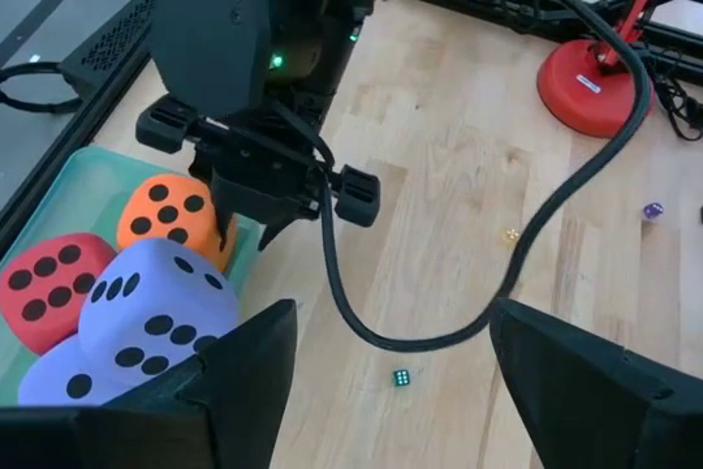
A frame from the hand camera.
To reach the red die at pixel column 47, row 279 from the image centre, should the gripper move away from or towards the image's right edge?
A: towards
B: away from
B: away from
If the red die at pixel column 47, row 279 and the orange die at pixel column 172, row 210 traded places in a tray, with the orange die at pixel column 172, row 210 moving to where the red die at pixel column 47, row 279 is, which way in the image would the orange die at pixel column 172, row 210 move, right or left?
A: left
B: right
A: left
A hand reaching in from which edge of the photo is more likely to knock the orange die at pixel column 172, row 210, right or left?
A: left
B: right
A: left
